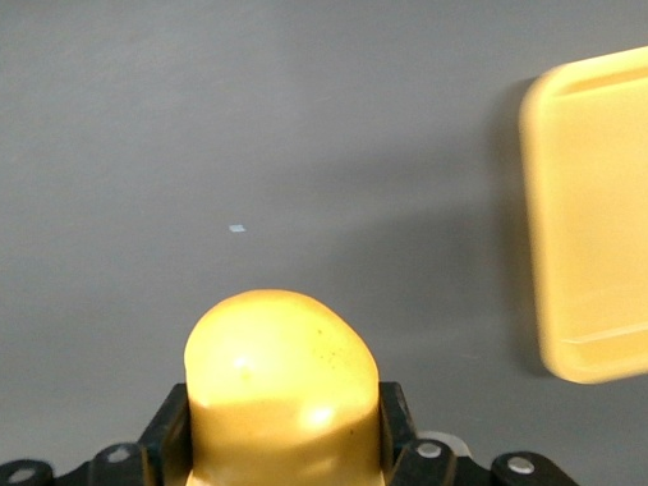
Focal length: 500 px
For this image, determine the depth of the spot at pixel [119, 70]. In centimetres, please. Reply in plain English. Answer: The scene depth at the spot at pixel [119, 70] is 35.8 cm.
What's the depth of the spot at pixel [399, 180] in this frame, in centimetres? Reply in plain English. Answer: Measured from the camera, the spot at pixel [399, 180] is 39.3 cm away.
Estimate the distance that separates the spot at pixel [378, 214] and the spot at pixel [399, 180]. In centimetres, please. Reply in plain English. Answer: The estimated distance from the spot at pixel [399, 180] to the spot at pixel [378, 214] is 3.1 cm.
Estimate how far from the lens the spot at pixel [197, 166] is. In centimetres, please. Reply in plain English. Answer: In this image, the depth of the spot at pixel [197, 166] is roughly 38.1 cm.
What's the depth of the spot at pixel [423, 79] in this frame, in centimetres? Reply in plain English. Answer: In this image, the depth of the spot at pixel [423, 79] is roughly 37.2 cm.
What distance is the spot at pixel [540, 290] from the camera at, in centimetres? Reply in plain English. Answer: Looking through the camera, the spot at pixel [540, 290] is about 42.7 cm away.
